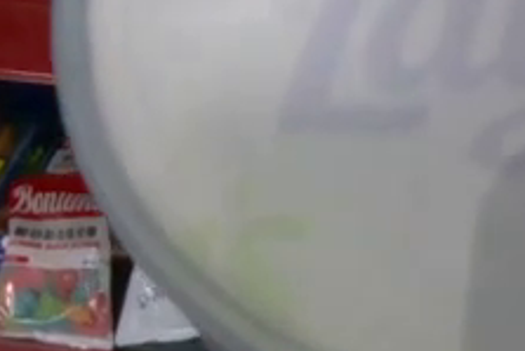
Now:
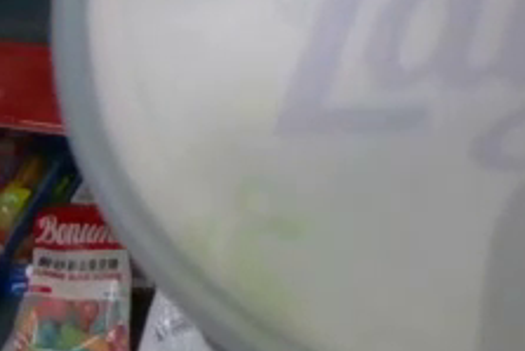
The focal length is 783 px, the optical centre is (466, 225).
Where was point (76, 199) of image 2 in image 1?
[51, 168]
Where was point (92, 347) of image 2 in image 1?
[73, 316]
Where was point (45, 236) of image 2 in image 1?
[21, 206]
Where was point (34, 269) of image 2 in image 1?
[10, 239]
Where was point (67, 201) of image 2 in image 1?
[42, 170]
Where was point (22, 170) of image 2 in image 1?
out of view
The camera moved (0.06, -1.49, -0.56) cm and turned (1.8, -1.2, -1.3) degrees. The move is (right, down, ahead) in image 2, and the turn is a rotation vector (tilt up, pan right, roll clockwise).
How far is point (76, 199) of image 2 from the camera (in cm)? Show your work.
Same point in image 1: (51, 168)
Lens distortion: small
With the camera's turn undone = (51, 168) rotated by (-1.8, 1.2, 1.3) degrees = (74, 184)
Disparity in y = 184 - 199 = -15 px
Pixels from centre = 184 - 225 = -41 px
Depth = (focal length * move down - pixels from centre * move ahead) / disparity = (783 * (-1.49) - (-41) * (-0.56)) / (-15) = (-1166.67 - 22.96) / (-15) = -1189.63 / (-15) = 79.3 cm
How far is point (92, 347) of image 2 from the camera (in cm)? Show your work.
Same point in image 1: (73, 316)
Lens distortion: small
With the camera's turn undone = (73, 316) rotated by (-1.8, 1.2, 1.3) degrees = (90, 331)
Disparity in y = 331 - 347 = -16 px
Pixels from centre = 331 - 225 = 106 px
Depth = (focal length * move down - pixels from centre * move ahead) / disparity = (783 * (-1.49) - 106 * (-0.56)) / (-16) = (-1166.67 - (-59.36)) / (-16) = -1107.31 / (-16) = 69.2 cm
